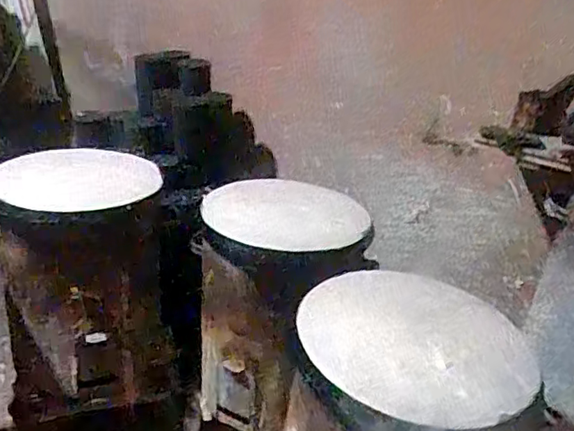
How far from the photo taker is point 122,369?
1.337 m

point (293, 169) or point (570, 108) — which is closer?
point (570, 108)

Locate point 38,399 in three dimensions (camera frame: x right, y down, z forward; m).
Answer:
(-0.614, 0.454, 1.378)

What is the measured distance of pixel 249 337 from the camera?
3.935 feet

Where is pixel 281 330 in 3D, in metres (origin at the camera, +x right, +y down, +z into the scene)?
(-0.011, 0.243, 1.177)

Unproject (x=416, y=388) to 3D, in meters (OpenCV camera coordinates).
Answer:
(0.179, 0.239, 0.769)

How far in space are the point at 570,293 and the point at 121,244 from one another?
0.969 m

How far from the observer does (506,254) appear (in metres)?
1.551

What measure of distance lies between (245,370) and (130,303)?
32.5cm

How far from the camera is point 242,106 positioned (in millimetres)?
1751

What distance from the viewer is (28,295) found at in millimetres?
1257

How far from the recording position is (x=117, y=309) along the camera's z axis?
131.7 centimetres

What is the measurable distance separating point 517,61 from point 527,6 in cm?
13.0

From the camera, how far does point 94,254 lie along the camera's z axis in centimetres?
125.3

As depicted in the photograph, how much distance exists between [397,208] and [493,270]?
327mm

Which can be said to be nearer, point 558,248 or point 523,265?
point 558,248

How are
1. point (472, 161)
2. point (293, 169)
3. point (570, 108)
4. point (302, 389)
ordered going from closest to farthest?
point (302, 389), point (570, 108), point (472, 161), point (293, 169)

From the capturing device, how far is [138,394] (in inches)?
55.91

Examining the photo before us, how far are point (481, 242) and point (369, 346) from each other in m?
0.882

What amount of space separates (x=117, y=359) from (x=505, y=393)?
894 mm

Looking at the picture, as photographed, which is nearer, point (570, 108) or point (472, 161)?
point (570, 108)

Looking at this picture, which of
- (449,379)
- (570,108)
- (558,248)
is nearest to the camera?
(449,379)

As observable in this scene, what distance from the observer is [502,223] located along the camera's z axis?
1545 mm
